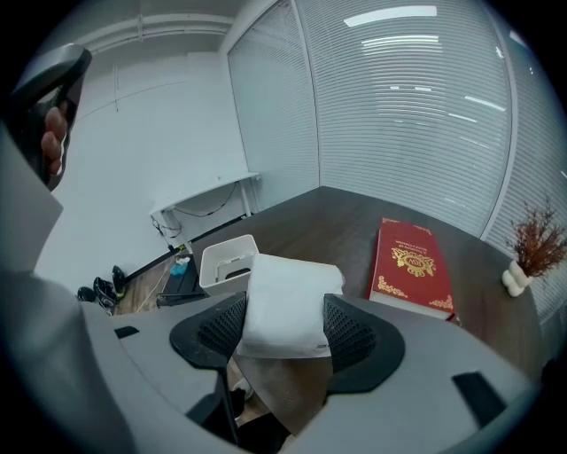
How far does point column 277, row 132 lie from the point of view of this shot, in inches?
Approx. 39.4 in

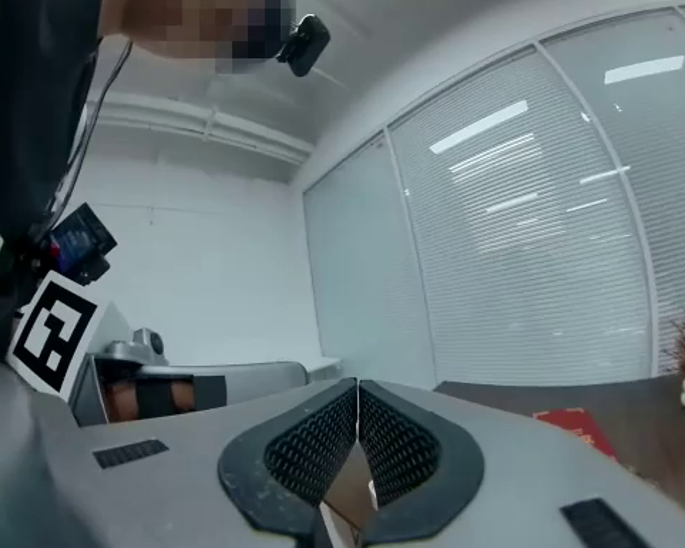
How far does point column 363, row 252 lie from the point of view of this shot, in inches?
Approx. 58.7 in

